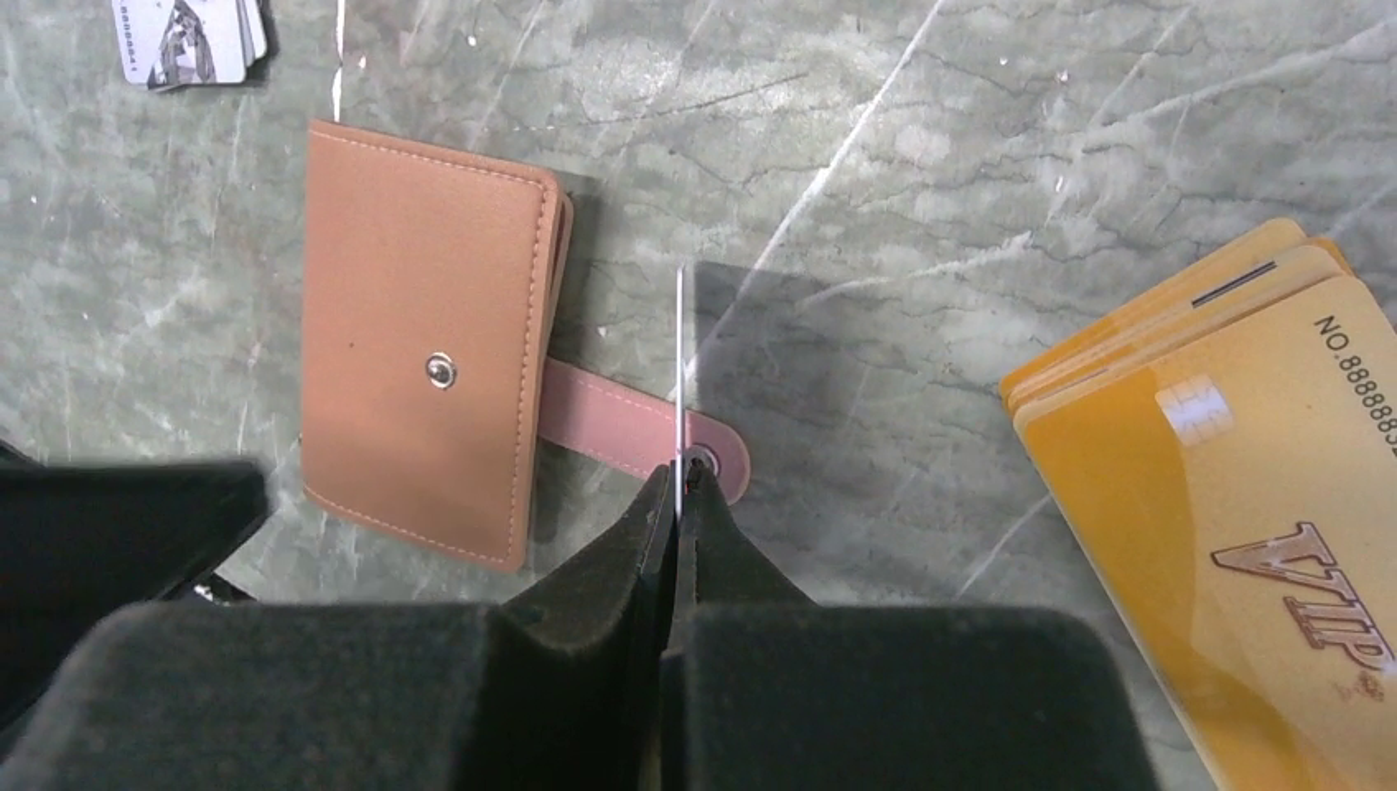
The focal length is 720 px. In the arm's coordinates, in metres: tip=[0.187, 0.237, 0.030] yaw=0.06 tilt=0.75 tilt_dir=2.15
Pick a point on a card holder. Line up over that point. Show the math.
Card holder: at (439, 223)
Spot straight below the gripper: (725, 452)
Gap right in the picture ~ -0.064 m
Gap up in the picture ~ 0.053 m
Picture right, in the arm's axes = (cos(yaw), sin(yaw)) = (cos(0.06), sin(0.06)) = (0.998, 0.060)
Picture up, in the arm's axes = (-sin(yaw), cos(yaw)) = (-0.060, 0.998)
Move = gap right * picture right + gap up * picture up = -0.064 * (0.998, 0.060) + 0.053 * (-0.060, 0.998) = (-0.067, 0.049) m
Target = tip + move = (0.187, 0.237) + (-0.067, 0.049) = (0.120, 0.286) m
Distance to move = sqrt((-0.067)**2 + 0.049**2) = 0.083 m
Already lined up (within 0.02 m)? 0.083 >= 0.02, so no
